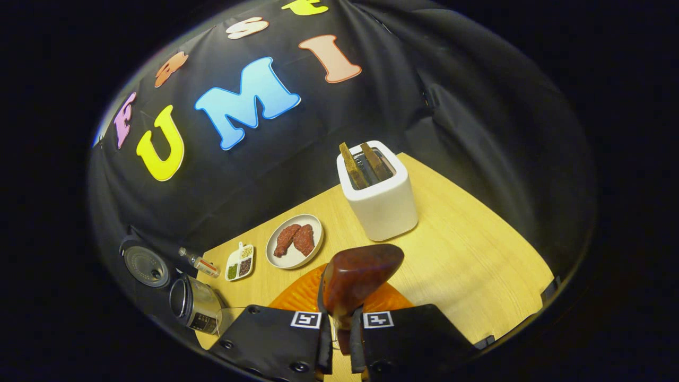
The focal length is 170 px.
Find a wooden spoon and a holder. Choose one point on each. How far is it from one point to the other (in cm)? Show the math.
Wooden spoon: at (360, 276), depth ≈ 6.6 cm
Holder: at (379, 196), depth ≈ 26.6 cm
Gap in the image plane ≈ 6.5 cm
Depth gap = 26.6 - 6.6 = 20.0 cm
Total distance = sqrt(gap in the image plane^2 + depth gap^2) = sqrt(6.5^2 + 20.0^2) = 21.0 cm
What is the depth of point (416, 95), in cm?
58.2
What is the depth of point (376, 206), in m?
0.278
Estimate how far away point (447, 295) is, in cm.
19.5
